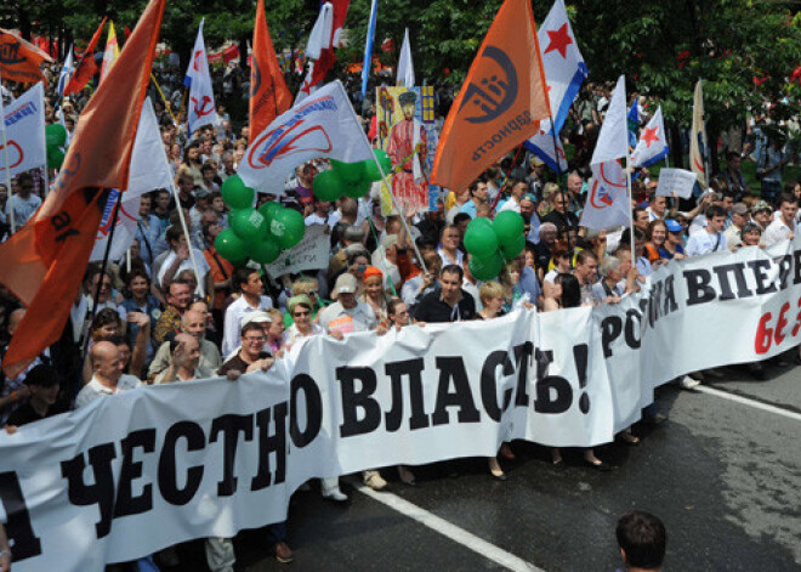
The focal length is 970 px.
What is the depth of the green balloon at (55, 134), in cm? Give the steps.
Edges: (57, 122), (57, 146)
True size ≈ 28.7 cm
Size in pixels = 146 - 122 = 24 px
Distance = focal length · true size / size in pixels = 970 · 28.7 / 24 = 1160.0 cm
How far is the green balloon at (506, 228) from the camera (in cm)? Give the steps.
Edges: (508, 210), (508, 245)
True size ≈ 31.2 cm
Size in pixels = 245 - 210 = 35 px
Distance = focal length · true size / size in pixels = 970 · 31.2 / 35 = 864.7 cm
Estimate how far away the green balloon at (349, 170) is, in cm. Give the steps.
Edges: (332, 168), (364, 169)
True size ≈ 30.0 cm
Size in pixels = √((364 - 332)² + (169 - 168)²) = 32 px
Distance = focal length · true size / size in pixels = 970 · 30.0 / 32 = 909.4 cm
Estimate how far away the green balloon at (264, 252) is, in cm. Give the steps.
Edges: (253, 261), (276, 241)
True size ≈ 26.2 cm
Size in pixels = √((276 - 253)² + (261 - 241)²) = 30 px
Distance = focal length · true size / size in pixels = 970 · 26.2 / 30 = 847.1 cm
